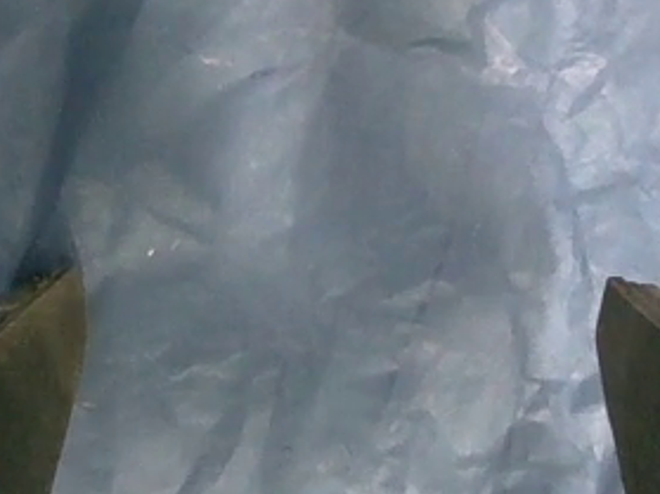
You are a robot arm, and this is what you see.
Work out how far the point at (637,268) is from the point at (31,20). Use inches. No need to be exact. Answer: Approx. 4 inches
Tell me the distance from the camera to the point at (493,197). Use inches. No need to be exact. Answer: Approx. 7 inches
Say how far the point at (353,455) is from the point at (91,301). Use inches. No need to be exact. Answer: Approx. 2 inches
What's the camera's distance to the point at (637,268) in inches? No need to be exact. Answer: Approx. 7 inches
How much distance separates the camera from the point at (353,455) in inches? No need to be exact. Answer: Approx. 7 inches
The point at (154,216) — depth in inches? No need to be exact. Answer: Approx. 6 inches
